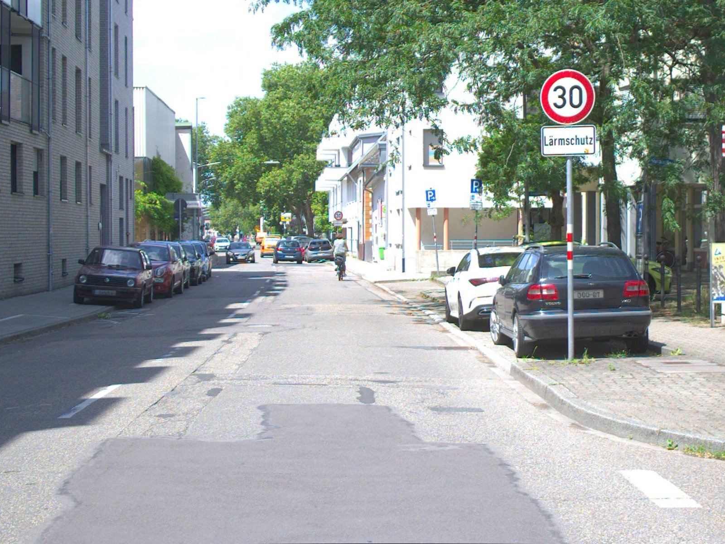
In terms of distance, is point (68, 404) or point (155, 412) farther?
point (68, 404)

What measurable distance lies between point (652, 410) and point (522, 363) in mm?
6005

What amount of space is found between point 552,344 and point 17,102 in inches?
790

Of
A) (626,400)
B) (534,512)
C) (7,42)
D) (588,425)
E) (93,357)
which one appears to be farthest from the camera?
(7,42)

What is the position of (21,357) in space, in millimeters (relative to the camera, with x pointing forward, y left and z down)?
(21382, 4676, 1163)

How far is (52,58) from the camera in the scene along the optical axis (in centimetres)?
4083

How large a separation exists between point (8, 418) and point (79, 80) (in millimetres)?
33038

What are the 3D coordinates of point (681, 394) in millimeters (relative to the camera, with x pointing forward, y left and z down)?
(14354, -2954, 1129)

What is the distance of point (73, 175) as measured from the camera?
4384cm

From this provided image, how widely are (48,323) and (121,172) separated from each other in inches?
1119

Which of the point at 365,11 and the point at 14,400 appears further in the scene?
the point at 365,11

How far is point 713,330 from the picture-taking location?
75.8ft

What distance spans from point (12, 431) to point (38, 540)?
181 inches

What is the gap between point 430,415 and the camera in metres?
13.6

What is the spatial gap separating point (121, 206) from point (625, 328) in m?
39.6

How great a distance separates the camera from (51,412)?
13.7 metres

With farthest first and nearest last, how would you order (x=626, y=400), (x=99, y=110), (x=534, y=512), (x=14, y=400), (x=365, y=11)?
1. (x=99, y=110)
2. (x=365, y=11)
3. (x=14, y=400)
4. (x=626, y=400)
5. (x=534, y=512)

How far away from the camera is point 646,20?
2591 centimetres

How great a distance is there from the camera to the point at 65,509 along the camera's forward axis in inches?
354

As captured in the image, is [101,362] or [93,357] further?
[93,357]

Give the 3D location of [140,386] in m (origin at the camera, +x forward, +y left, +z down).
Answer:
(15.98, 2.28, 1.17)

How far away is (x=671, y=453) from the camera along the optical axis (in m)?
11.5

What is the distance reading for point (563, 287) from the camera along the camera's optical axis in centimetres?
1925
